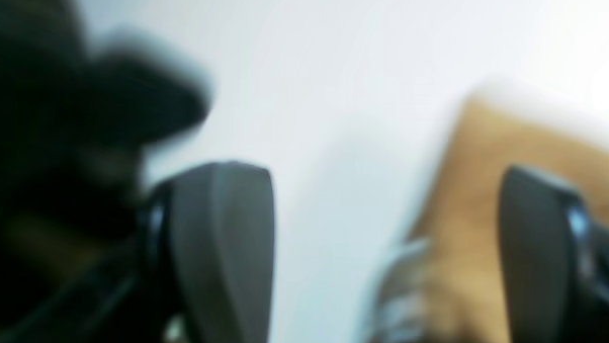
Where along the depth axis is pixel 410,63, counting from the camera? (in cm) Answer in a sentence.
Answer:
The estimated depth of pixel 410,63 from the camera is 24 cm.
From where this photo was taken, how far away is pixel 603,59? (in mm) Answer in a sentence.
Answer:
In camera coordinates, pixel 603,59 has a depth of 196 mm.
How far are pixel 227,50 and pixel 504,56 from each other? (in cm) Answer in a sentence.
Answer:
The estimated distance from pixel 504,56 to pixel 227,50 is 14 cm.
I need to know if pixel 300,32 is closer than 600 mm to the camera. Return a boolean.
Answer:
True
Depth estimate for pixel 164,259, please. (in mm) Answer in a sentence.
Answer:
Pixel 164,259 lies at roughly 81 mm from the camera.
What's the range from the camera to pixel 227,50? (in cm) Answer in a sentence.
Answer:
The camera is separated from pixel 227,50 by 30 cm.
